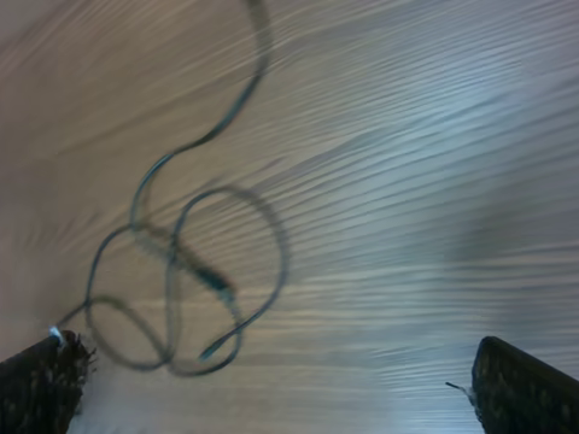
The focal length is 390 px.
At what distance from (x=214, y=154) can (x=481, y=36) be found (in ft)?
0.857

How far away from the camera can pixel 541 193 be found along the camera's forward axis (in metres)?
0.293

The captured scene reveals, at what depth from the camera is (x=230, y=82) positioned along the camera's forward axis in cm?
39.0

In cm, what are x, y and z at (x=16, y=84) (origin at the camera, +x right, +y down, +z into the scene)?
(-37.3, -18.0, 52.5)

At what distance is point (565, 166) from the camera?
28.6 centimetres

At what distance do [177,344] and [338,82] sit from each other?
337mm

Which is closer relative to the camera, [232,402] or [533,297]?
[533,297]

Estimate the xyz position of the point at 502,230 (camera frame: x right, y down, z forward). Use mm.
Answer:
(167, 11, 306)

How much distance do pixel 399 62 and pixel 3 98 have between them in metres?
0.540

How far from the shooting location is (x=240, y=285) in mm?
411

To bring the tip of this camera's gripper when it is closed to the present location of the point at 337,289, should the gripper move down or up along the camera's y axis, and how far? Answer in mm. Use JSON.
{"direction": "down", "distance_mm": 34}

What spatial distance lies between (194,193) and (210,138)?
62mm

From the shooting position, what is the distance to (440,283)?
33.0 centimetres

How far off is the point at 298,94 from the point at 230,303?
0.225m

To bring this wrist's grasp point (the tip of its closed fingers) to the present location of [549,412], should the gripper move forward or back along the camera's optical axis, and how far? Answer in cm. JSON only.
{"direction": "back", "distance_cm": 2.4}

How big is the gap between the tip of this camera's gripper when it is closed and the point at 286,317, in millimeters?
305

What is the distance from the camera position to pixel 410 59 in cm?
32.0

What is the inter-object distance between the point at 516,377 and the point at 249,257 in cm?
33.5

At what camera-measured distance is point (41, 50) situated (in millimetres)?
497

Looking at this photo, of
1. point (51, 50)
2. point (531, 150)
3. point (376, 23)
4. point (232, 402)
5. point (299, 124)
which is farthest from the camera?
point (51, 50)

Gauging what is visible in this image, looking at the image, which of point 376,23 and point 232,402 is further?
point 232,402

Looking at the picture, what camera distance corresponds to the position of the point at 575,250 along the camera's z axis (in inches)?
11.35

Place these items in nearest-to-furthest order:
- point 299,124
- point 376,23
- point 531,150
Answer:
point 531,150 < point 376,23 < point 299,124

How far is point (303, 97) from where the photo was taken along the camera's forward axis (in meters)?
0.361

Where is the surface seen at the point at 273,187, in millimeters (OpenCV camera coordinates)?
(-16, -29, 383)

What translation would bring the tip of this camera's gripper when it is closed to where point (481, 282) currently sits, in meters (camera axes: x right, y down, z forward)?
(0.156, 0.019, 0.222)

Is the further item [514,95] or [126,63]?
[126,63]
